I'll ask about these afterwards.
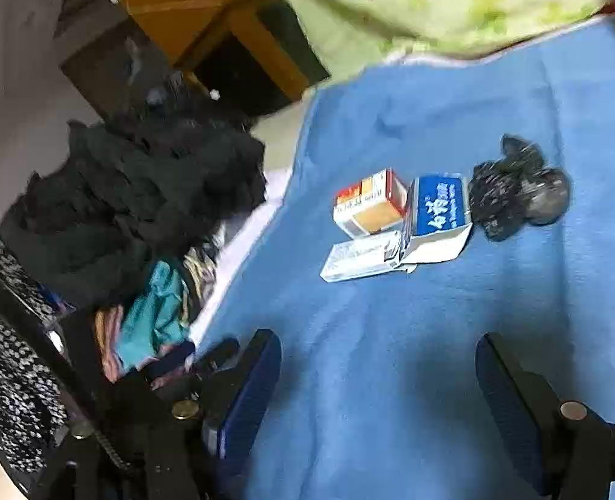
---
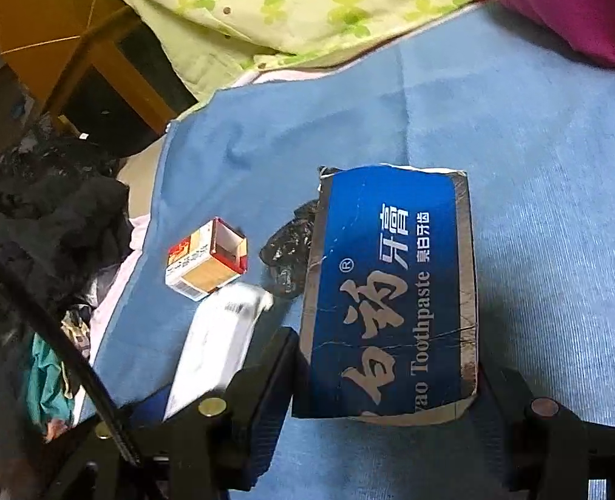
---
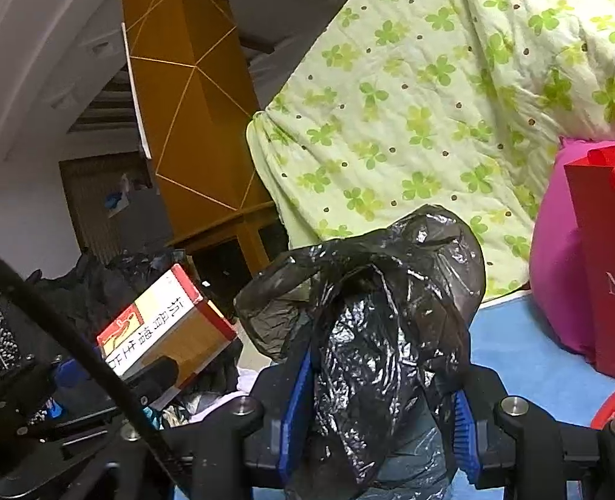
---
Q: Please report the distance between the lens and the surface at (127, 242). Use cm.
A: Roughly 401.2 cm.
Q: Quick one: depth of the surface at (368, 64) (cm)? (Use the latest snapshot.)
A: Maybe 115.5 cm.
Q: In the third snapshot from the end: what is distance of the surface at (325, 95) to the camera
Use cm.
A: Depth: 74.8 cm.
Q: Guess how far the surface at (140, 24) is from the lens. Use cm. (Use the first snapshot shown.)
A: Estimated at 104.7 cm.
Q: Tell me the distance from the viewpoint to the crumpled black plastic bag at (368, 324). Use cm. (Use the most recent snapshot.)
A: Around 9.4 cm.
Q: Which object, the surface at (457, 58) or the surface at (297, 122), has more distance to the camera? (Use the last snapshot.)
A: That's the surface at (297, 122).
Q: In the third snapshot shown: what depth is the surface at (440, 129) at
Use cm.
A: Around 107.8 cm.
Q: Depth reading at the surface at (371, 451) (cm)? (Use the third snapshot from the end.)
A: I'd estimate 24.9 cm.
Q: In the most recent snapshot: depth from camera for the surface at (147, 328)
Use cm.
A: Its depth is about 20.9 cm.
